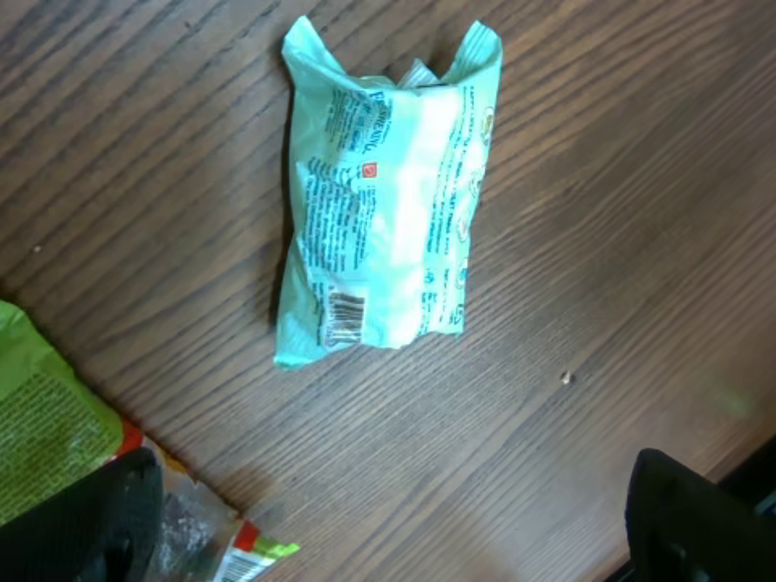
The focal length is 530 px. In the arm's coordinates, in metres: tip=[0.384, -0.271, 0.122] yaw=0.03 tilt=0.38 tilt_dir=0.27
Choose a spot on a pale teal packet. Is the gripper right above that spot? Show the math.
Pale teal packet: at (390, 139)
Where the gripper would land: (267, 268)
Gap right in the picture ≈ 0.036 m
Gap up in the picture ≈ 0.051 m
Picture right, in the arm's axes = (cos(yaw), sin(yaw)) = (cos(0.03), sin(0.03)) = (1.000, 0.030)
Picture up, in the arm's axes = (-sin(yaw), cos(yaw)) = (-0.030, 1.000)
Move = gap right × picture right + gap up × picture up = 0.036 × (1.000, 0.030) + 0.051 × (-0.030, 1.000) = (0.034, 0.052) m
New position = tip + move = (0.384, -0.271) + (0.034, 0.052) = (0.418, -0.219) m
Distance to move = √(0.034² + 0.052²) = 0.062 m
Lined up (within 0.02 m)? 0.062 ≥ 0.02, so no
